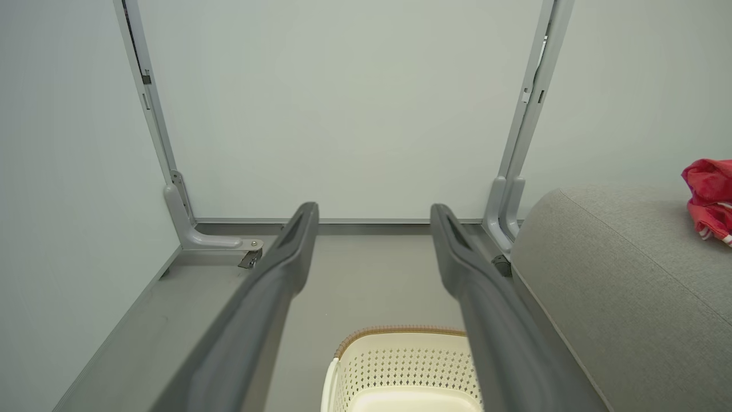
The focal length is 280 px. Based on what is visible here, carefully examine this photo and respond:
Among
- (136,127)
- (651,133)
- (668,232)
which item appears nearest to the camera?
(668,232)

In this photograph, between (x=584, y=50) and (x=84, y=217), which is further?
(x=584, y=50)

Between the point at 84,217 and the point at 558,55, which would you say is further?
the point at 558,55

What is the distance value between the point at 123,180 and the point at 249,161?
297 millimetres

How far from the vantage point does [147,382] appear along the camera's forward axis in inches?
20.12

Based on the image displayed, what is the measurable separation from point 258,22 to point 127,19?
0.29 metres

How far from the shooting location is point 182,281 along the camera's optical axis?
2.410 feet

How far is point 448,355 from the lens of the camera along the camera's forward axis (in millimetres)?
491

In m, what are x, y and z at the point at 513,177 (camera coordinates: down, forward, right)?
(-0.059, 0.867, 0.458)

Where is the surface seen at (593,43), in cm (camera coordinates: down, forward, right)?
(-39.6, 70.1, 58.9)

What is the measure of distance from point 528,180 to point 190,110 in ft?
3.25

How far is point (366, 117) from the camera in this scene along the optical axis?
2.468 ft

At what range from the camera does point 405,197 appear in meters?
0.88

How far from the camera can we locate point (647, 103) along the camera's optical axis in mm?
782

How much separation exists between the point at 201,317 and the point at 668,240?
2.977ft

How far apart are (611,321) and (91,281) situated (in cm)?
85.7

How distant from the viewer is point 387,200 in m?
0.88

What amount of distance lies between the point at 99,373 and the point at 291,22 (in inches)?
33.06

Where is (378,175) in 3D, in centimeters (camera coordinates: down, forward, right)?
(-6.2, 83.4, 3.8)

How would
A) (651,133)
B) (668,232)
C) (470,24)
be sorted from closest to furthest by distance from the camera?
(668,232)
(470,24)
(651,133)

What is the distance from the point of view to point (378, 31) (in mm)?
659

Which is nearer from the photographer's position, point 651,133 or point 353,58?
point 353,58

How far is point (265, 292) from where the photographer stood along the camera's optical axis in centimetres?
6.8
